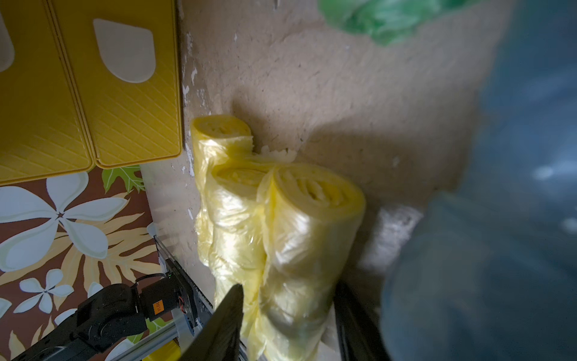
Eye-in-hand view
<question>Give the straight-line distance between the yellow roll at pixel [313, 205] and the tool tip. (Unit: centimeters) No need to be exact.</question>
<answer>5 cm</answer>
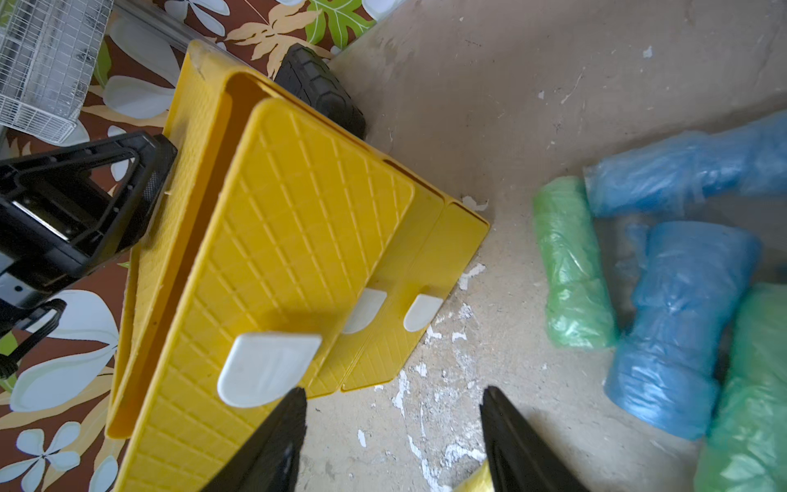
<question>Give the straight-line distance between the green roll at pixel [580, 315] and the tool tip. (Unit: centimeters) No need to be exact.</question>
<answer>14 cm</answer>
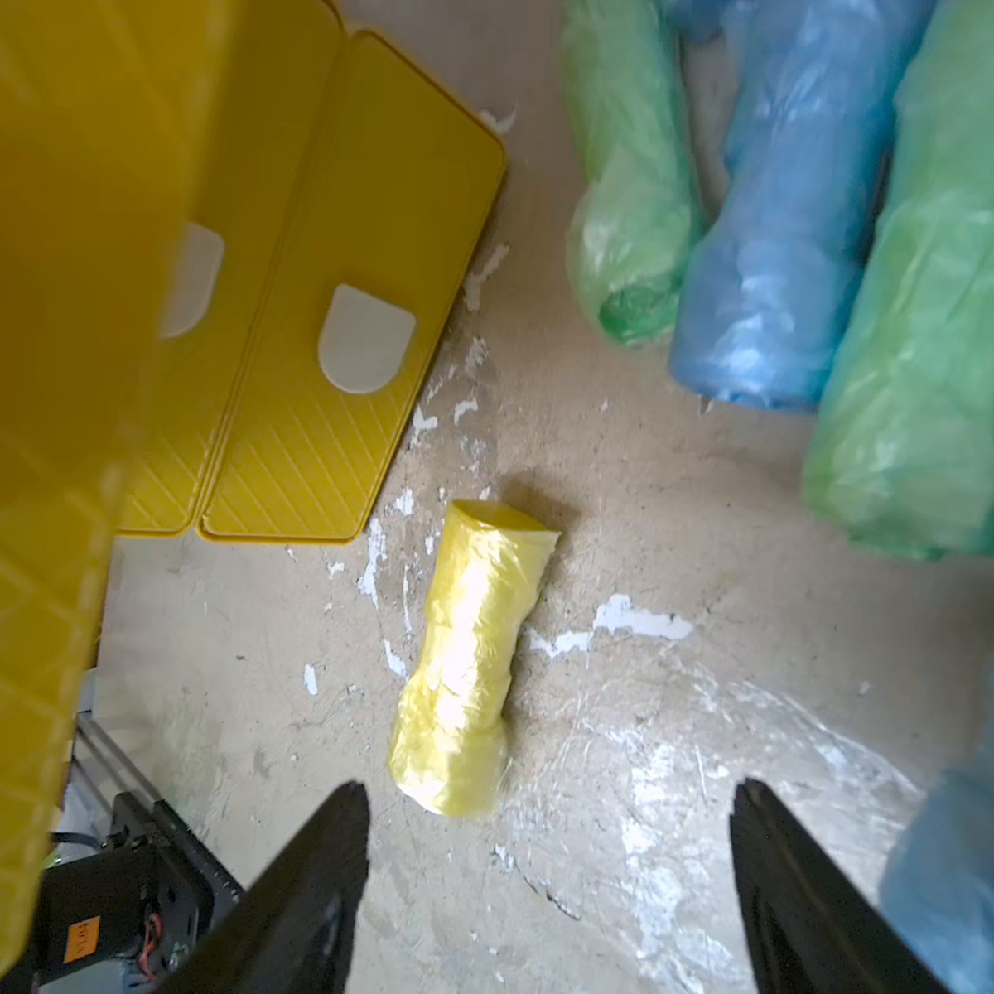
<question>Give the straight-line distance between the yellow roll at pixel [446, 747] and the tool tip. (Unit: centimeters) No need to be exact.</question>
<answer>11 cm</answer>
